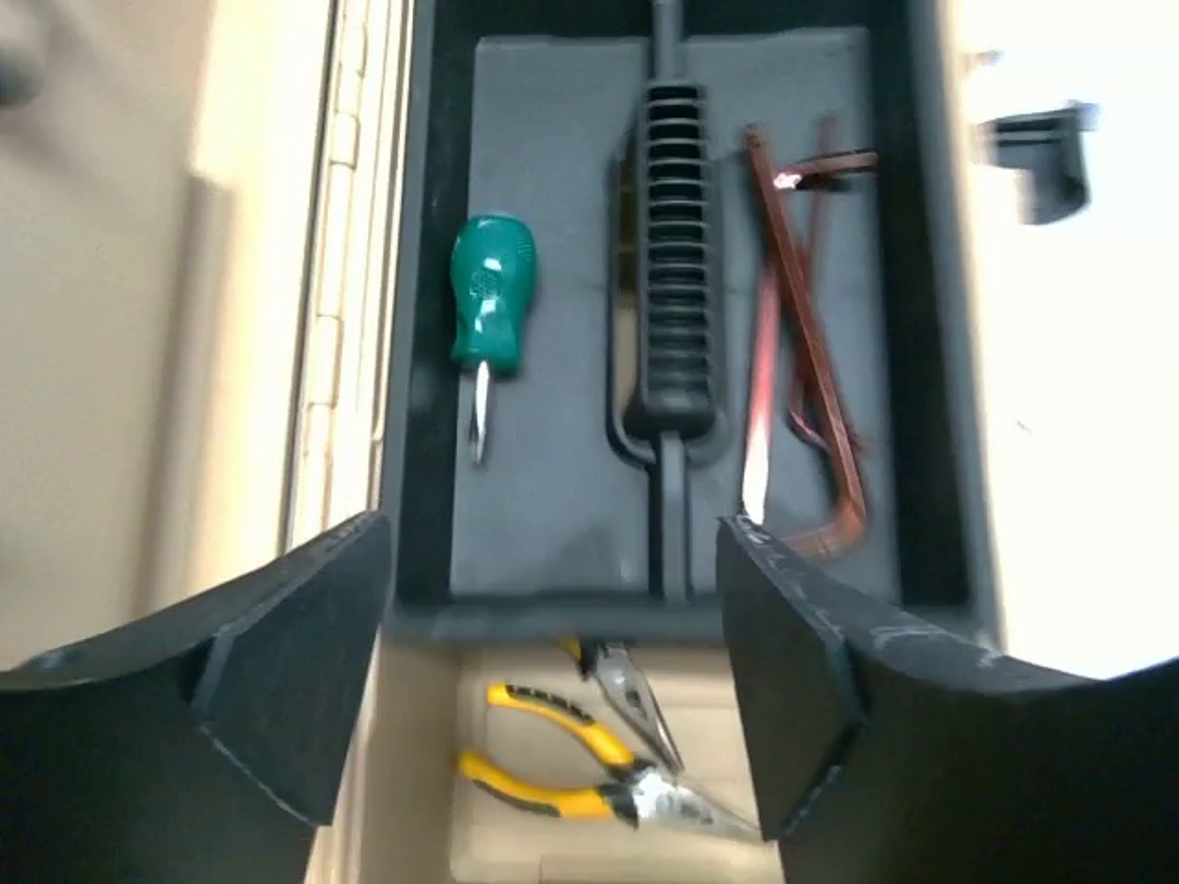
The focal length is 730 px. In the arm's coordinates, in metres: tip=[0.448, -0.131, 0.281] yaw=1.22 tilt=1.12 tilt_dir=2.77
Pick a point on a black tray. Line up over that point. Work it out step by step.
Black tray: pixel (522, 547)
Where the gripper would land: (551, 575)
Error right in the image ≈ -0.011 m
Error up in the image ≈ 0.011 m
Image right, in the arm's axes = (cos(yaw), sin(yaw)) = (cos(1.22), sin(1.22)) = (0.344, 0.939)
Image up, in the arm's axes = (-sin(yaw), cos(yaw)) = (-0.939, 0.344)
Move = error right · image right + error up · image up = -0.011 · (0.344, 0.939) + 0.011 · (-0.939, 0.344) = (-0.014, -0.007) m
Target = tip + move = (0.448, -0.131) + (-0.014, -0.007) = (0.434, -0.138) m
Distance to move = √((-0.014)² + (-0.007)²) = 0.016 m
Lined up before moving (within 0.02 m)? 0.016 < 0.02, so yes
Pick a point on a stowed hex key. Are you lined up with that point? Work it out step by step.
Stowed hex key: pixel (840, 533)
Where the gripper would land: (551, 575)
Error right in the image ≈ 0.108 m
Error up in the image ≈ 0.015 m
Image right, in the arm's axes = (cos(yaw), sin(yaw)) = (cos(1.22), sin(1.22)) = (0.344, 0.939)
Image up, in the arm's axes = (-sin(yaw), cos(yaw)) = (-0.939, 0.344)
Move = error right · image right + error up · image up = 0.108 · (0.344, 0.939) + 0.015 · (-0.939, 0.344) = (0.023, 0.107) m
Target = tip + move = (0.448, -0.131) + (0.023, 0.107) = (0.471, -0.024) m
Distance to move = √(0.023² + 0.107²) = 0.109 m
Lined up (within 0.02 m)? 0.109 ≥ 0.02, so no
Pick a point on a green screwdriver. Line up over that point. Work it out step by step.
Green screwdriver: pixel (492, 258)
Where the gripper would land: (551, 575)
Error right in the image ≈ -0.023 m
Error up in the image ≈ 0.118 m
Image right, in the arm's axes = (cos(yaw), sin(yaw)) = (cos(1.22), sin(1.22)) = (0.344, 0.939)
Image up, in the arm's axes = (-sin(yaw), cos(yaw)) = (-0.939, 0.344)
Move = error right · image right + error up · image up = -0.023 · (0.344, 0.939) + 0.118 · (-0.939, 0.344) = (-0.119, 0.019) m
Target = tip + move = (0.448, -0.131) + (-0.119, 0.019) = (0.329, -0.112) m
Distance to move = √((-0.119)² + 0.019²) = 0.121 m
Lined up before moving (within 0.02 m)? 0.121 ≥ 0.02, so no
